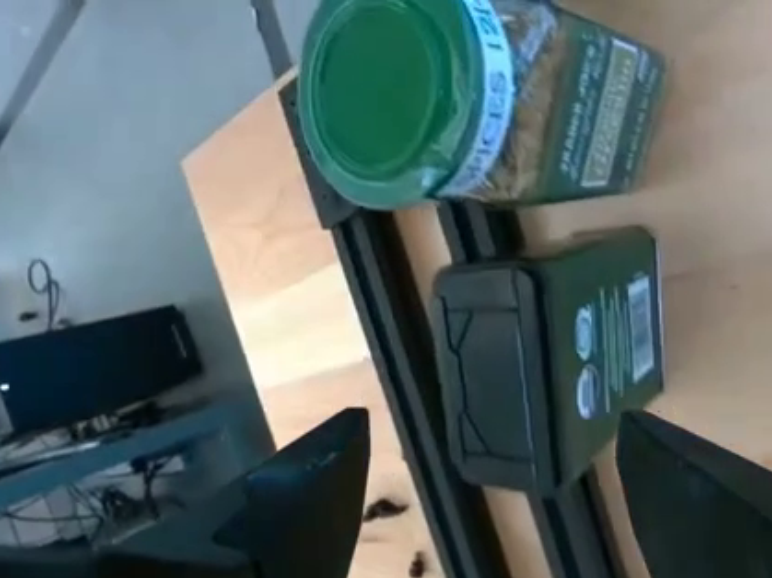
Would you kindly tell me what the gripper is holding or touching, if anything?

The gripper does not appear to be holding anything yet, though its open jaws are near a dark rectangular container.

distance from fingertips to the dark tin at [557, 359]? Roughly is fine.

4cm

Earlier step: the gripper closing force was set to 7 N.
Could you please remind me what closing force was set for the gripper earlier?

The gripper closing force was set to 7 N.

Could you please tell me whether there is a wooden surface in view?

Yes, there is a light wooden surface in view.

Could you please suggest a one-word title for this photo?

Spices

